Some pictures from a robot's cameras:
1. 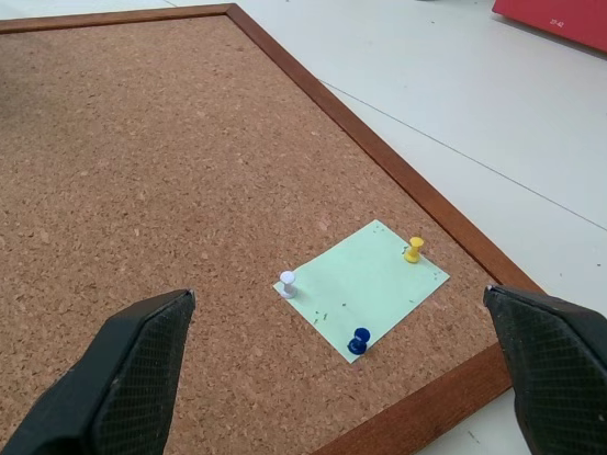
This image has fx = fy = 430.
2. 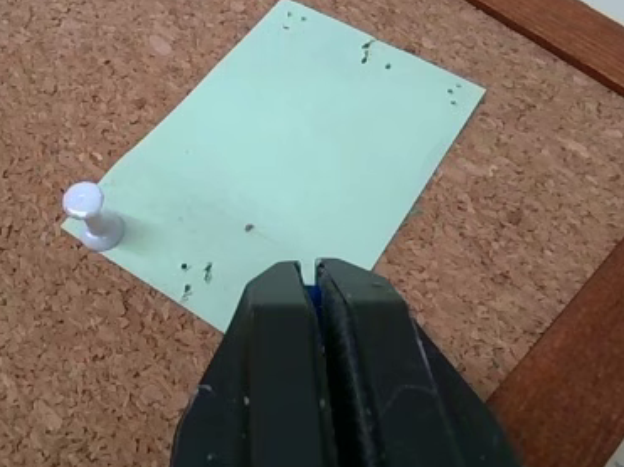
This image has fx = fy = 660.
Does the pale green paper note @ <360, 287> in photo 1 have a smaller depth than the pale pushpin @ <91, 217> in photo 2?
no
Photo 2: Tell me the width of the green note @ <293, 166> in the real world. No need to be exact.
49 millimeters
